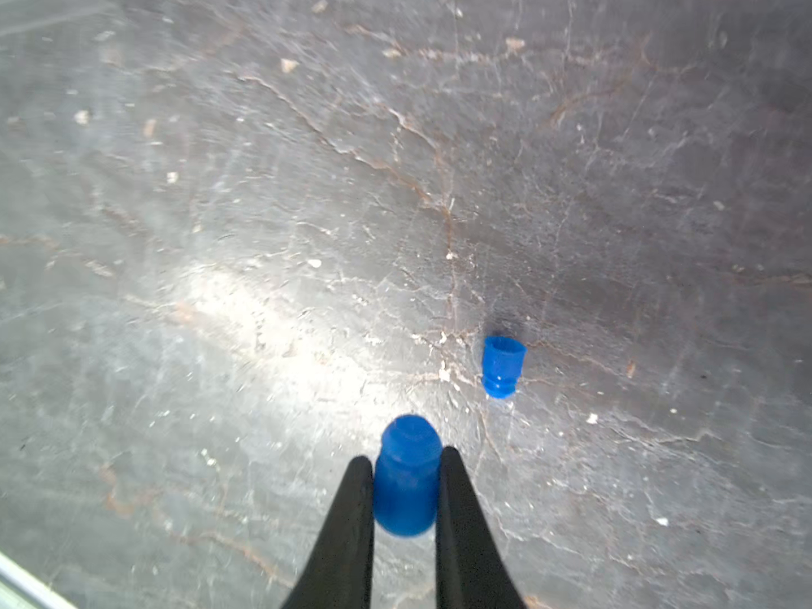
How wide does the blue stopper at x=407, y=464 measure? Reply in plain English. Measured across, the blue stopper at x=407, y=464 comes to 0.6 inches.
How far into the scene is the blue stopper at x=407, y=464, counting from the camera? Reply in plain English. Seen from the camera, the blue stopper at x=407, y=464 lies at a depth of 3.4 inches.
